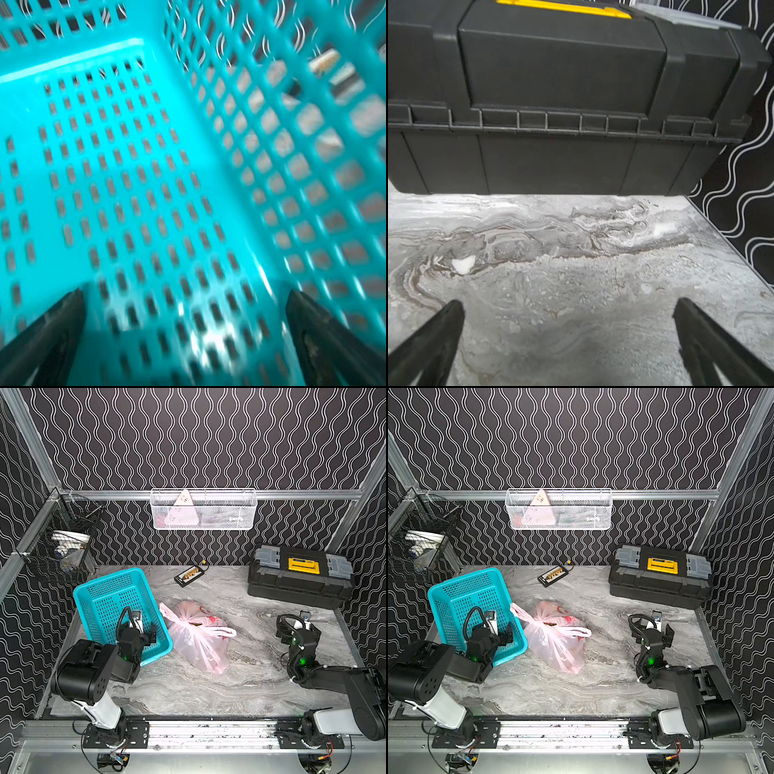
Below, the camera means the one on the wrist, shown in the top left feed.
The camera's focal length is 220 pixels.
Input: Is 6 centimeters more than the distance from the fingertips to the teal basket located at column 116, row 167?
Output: No
